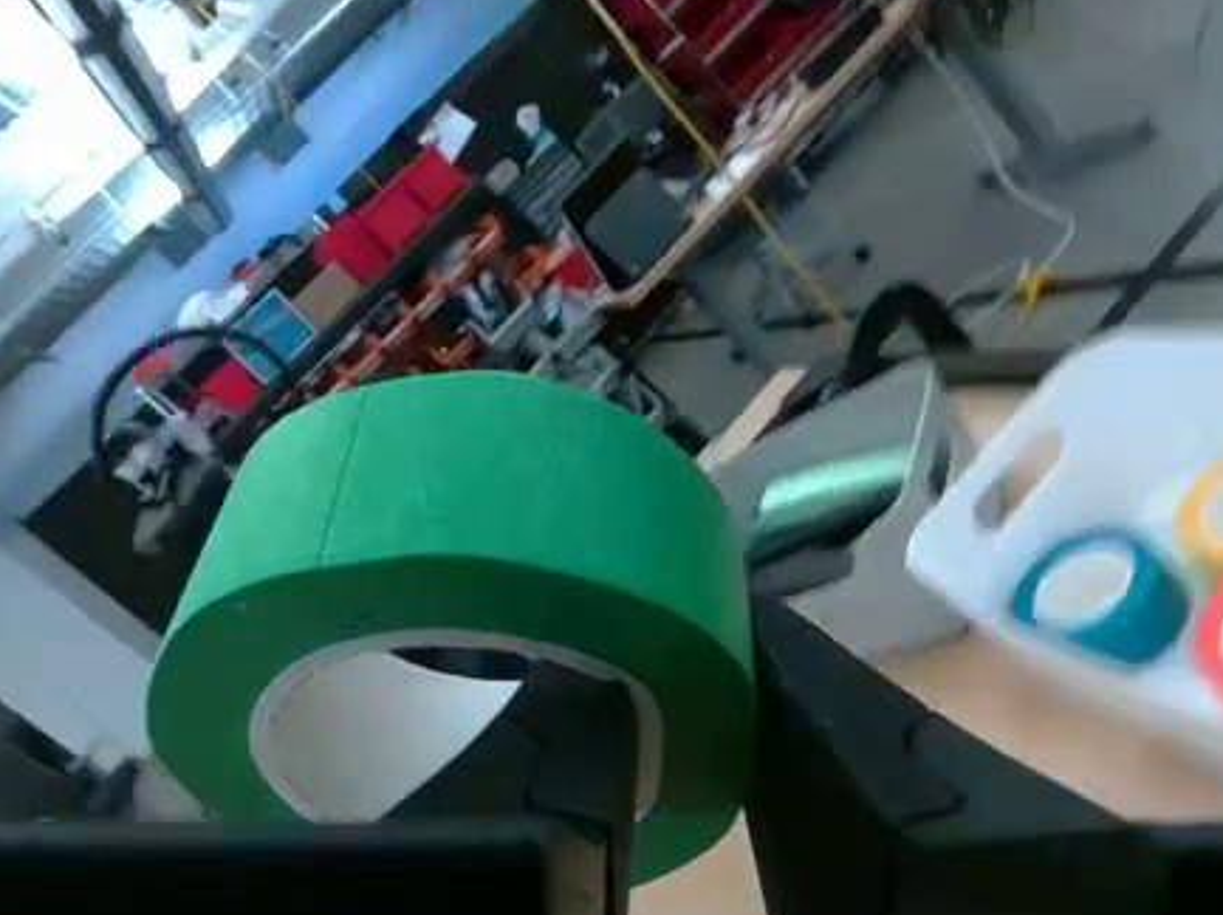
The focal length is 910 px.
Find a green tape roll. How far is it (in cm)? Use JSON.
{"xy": [461, 512], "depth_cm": 7.7}
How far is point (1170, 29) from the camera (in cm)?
316.5
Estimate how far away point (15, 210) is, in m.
3.700
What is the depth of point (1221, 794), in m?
0.310
